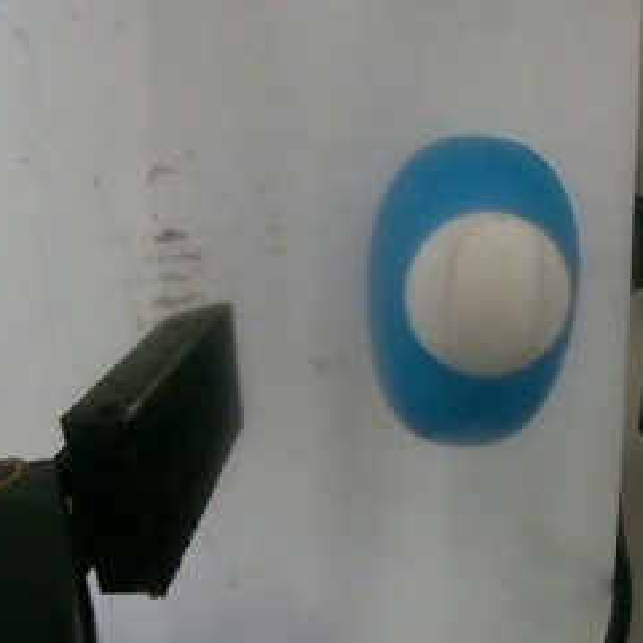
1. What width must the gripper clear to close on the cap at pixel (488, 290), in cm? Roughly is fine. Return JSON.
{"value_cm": 3}
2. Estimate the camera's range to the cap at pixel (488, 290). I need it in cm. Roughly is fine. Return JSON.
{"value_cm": 11}
